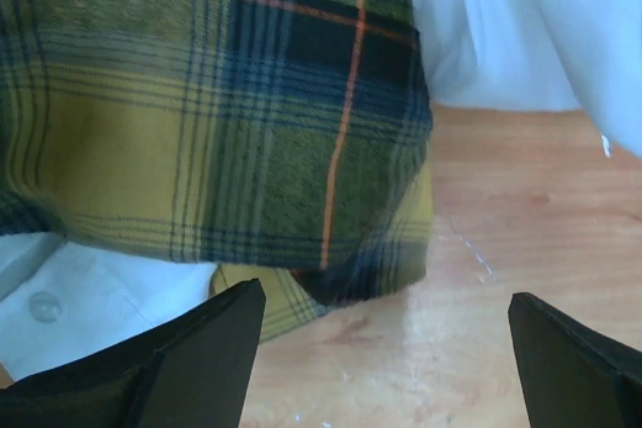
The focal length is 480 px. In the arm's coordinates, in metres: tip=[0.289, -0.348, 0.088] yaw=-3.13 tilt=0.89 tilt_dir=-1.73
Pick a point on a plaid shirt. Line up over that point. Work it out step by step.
Plaid shirt: at (200, 100)
Spot straight below the gripper: (365, 288)
Error right in the image: about -0.054 m
Error up in the image: about 0.057 m
Image right, in the arm's axes = (cos(yaw), sin(yaw)) = (cos(-3.13), sin(-3.13)) = (-1.000, -0.012)
Image up, in the arm's axes = (-sin(yaw), cos(yaw)) = (0.012, -1.000)
Move = error right * image right + error up * image up = -0.054 * (-1.000, -0.012) + 0.057 * (0.012, -1.000) = (0.055, -0.056) m
New position = tip + move = (0.289, -0.348) + (0.055, -0.056) = (0.344, -0.404) m
Length of the move = sqrt(0.055^2 + (-0.056)^2) = 0.078 m
Lined up before moving (within 0.02 m)? 0.078 >= 0.02, so no
